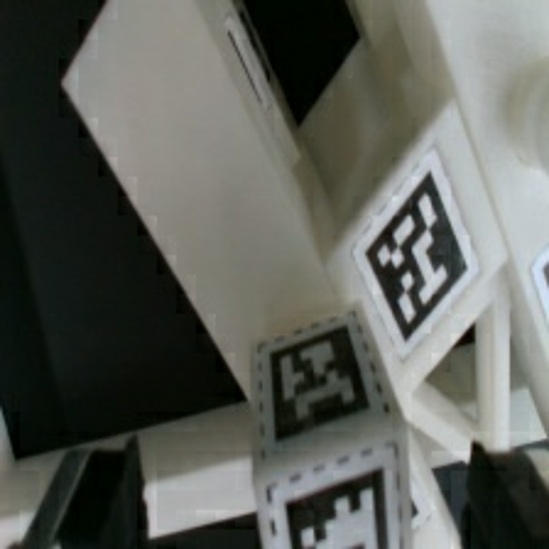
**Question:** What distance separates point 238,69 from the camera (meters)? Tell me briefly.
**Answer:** Point 238,69 sits 0.099 meters from the camera.

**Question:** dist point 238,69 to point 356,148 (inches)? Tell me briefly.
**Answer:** In the real scene, point 238,69 and point 356,148 are separated by 4.1 inches, point to point.

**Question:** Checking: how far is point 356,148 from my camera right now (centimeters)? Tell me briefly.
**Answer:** The camera is separated from point 356,148 by 19.2 centimeters.

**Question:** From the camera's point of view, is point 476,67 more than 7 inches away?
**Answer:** No

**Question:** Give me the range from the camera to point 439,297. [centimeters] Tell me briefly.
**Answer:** Point 439,297 has a depth from the camera of 10.5 centimeters.

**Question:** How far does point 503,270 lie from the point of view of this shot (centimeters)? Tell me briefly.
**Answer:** The depth of point 503,270 is 11.3 centimeters.

